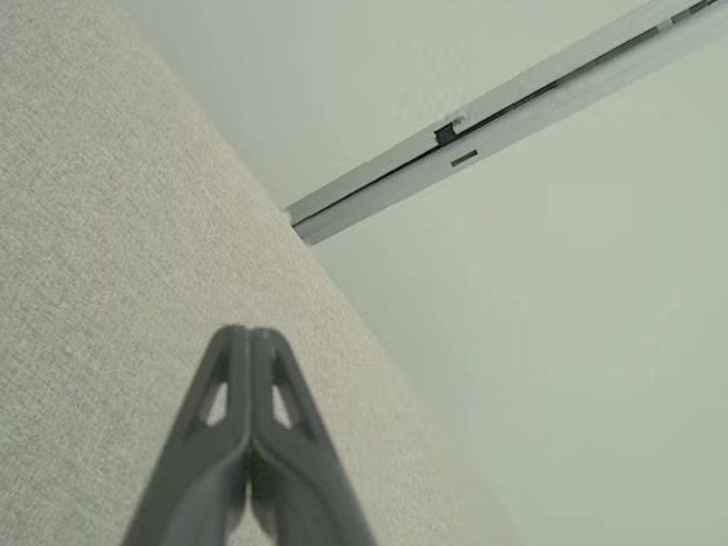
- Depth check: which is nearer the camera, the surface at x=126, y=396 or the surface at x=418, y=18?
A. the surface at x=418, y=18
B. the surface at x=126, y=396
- B
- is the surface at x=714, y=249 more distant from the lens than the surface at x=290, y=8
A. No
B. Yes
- B
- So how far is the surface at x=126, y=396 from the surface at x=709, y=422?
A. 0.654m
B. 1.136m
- B
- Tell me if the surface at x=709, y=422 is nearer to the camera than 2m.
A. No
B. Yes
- B
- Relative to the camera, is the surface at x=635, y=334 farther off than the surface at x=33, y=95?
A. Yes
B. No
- A
